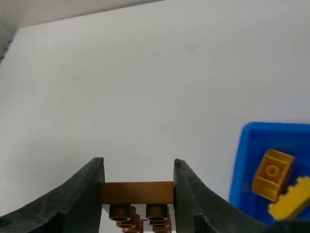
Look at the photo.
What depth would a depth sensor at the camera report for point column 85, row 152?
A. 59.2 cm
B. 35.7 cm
A
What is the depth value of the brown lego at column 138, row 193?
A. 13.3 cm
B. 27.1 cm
A
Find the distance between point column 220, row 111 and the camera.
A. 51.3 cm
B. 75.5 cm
A
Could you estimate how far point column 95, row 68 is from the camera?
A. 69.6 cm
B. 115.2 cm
A
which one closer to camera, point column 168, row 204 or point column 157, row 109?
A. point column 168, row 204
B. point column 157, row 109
A
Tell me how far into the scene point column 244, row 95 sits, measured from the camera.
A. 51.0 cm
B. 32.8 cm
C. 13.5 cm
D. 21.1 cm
A
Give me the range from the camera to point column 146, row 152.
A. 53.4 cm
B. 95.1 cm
A
